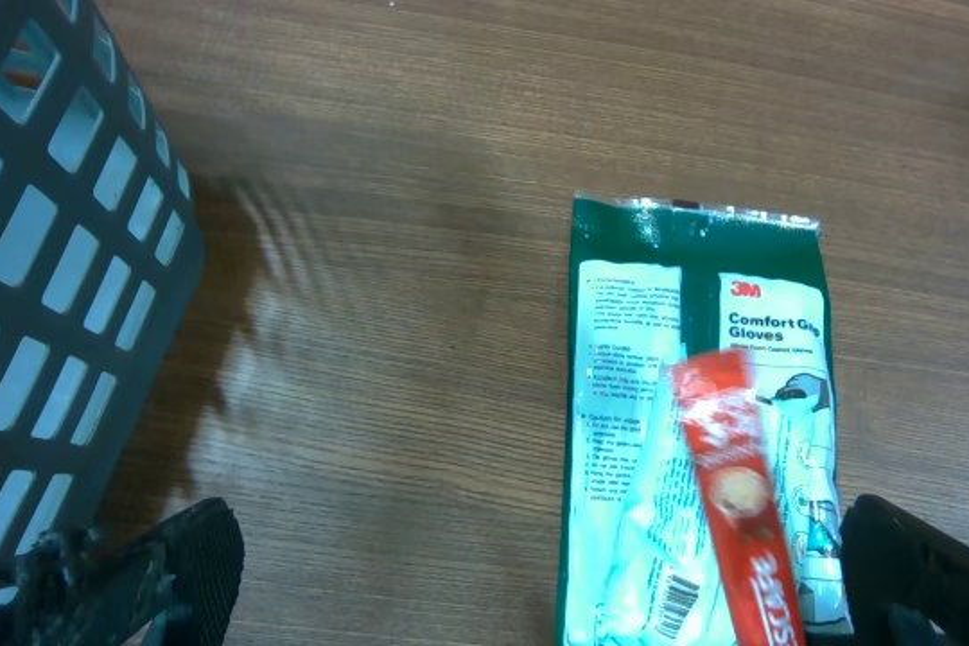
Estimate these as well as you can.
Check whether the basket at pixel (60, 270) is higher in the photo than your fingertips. yes
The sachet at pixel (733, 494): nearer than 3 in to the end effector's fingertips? no
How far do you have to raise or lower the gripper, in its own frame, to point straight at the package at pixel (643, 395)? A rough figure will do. down 3 in
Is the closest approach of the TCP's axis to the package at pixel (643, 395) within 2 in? no
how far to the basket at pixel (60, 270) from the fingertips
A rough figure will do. 7 in
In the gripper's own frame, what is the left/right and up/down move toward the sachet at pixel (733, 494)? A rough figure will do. right 3 in; down 3 in
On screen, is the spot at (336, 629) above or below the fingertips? below
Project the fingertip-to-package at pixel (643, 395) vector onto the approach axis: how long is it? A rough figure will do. 6 in
